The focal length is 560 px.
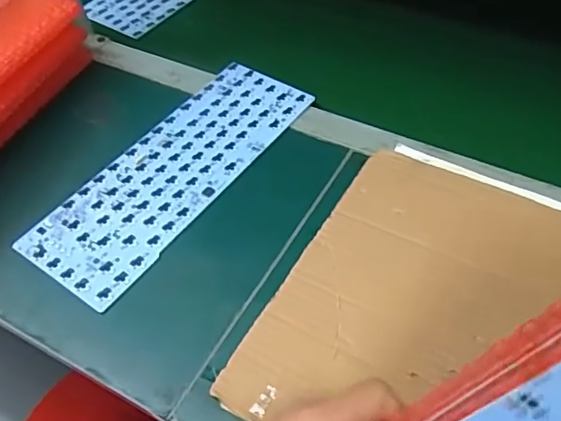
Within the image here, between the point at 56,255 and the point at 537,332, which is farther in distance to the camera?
the point at 56,255

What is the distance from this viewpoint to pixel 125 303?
0.479 m

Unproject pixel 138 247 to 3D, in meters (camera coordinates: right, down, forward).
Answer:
(-0.127, 0.033, 0.511)

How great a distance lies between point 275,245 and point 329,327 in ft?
0.320

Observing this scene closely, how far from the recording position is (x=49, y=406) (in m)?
1.008

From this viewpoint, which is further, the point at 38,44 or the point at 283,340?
the point at 38,44

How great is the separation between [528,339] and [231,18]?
0.692 m

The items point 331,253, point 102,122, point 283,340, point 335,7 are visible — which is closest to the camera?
point 283,340

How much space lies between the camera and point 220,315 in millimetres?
458

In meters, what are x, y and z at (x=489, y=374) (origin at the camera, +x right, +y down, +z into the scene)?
(0.102, 0.080, 0.267)

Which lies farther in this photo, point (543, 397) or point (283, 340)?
point (283, 340)

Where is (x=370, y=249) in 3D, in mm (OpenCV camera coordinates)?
(80, 35, 487)

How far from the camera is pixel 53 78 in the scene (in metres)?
0.636

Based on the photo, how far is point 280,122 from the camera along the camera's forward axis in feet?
1.946

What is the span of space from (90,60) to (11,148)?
5.63 inches

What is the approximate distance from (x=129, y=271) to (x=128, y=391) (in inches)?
4.29

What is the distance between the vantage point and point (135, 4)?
2.593 feet

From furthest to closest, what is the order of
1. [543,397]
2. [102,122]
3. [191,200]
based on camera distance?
[102,122] → [191,200] → [543,397]

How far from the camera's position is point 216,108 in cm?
61.5

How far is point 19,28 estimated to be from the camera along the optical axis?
1.934 feet

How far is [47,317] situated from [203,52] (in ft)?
1.532

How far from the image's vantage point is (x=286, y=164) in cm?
55.8

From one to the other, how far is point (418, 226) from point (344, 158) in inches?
4.24
